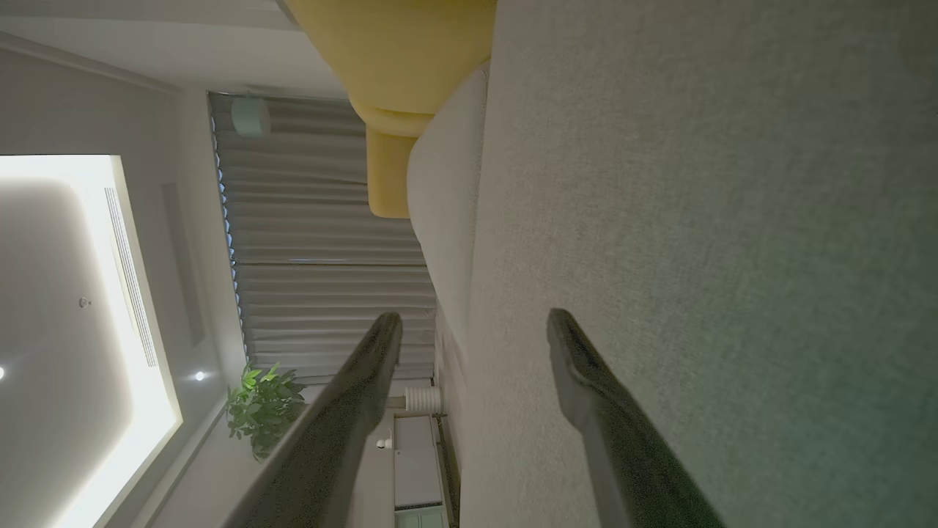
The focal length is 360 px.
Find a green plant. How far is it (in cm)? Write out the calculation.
Location: (264, 406)
Opposite edges: (240, 438), (284, 372)
Size in the image = sqrt((284 - 240)^2 + (438 - 372)^2) = 79 px
Physical size ≈ 76.2 cm
Depth = focal length * physical size / size in the image = 360 * 76.2 / 79 = 347.2 cm
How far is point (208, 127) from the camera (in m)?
3.159
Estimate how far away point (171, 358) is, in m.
3.116
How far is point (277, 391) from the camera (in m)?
3.272
